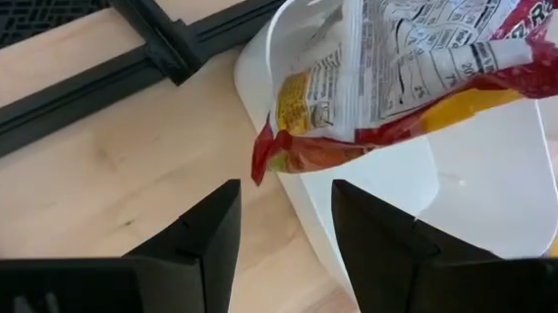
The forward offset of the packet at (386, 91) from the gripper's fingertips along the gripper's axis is 1.1 inches.
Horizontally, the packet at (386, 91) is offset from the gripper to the right.
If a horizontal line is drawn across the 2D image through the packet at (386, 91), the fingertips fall below it.
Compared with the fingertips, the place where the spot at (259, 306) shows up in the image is lower.
